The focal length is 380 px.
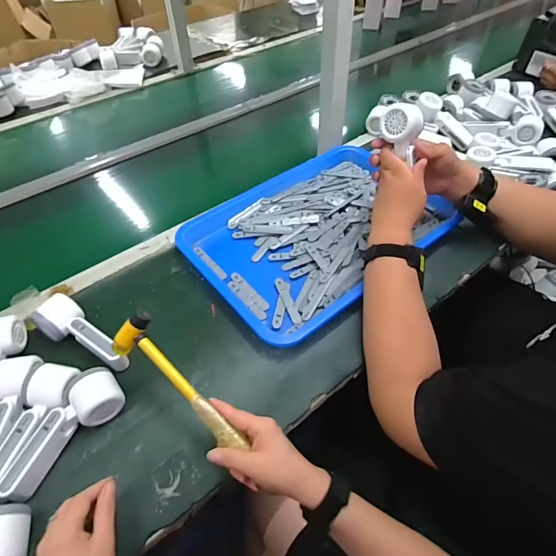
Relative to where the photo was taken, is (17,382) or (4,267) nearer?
(17,382)

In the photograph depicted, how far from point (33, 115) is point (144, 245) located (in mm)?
754

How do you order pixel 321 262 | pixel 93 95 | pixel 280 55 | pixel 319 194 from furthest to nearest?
pixel 280 55
pixel 93 95
pixel 319 194
pixel 321 262

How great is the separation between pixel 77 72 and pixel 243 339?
3.462 ft

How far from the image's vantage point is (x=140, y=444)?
50.0 centimetres

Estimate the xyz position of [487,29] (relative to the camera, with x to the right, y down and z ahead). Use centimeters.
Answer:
(119.8, -142.1, 219.1)

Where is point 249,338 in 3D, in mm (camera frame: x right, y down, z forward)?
(-45, 95, 601)

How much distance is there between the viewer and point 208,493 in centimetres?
46.6

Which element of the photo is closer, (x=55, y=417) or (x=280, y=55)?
(x=55, y=417)

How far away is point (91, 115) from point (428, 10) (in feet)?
4.835

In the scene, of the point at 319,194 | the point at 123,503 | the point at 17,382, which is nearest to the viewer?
the point at 123,503

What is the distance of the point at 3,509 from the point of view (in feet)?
1.369

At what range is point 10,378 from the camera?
515mm

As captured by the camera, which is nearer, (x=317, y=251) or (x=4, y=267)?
(x=317, y=251)

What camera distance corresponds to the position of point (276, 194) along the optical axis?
31.14 inches

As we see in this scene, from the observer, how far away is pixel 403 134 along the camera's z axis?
1.981 feet

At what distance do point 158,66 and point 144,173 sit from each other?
0.479m

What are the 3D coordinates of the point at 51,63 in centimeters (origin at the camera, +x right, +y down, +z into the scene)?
(-75.4, -71.6, 128.0)

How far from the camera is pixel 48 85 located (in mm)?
1167

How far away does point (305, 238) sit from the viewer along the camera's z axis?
722mm

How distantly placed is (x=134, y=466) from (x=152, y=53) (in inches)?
50.93

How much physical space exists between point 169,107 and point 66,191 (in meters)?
0.471

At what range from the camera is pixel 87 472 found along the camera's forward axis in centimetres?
48.2
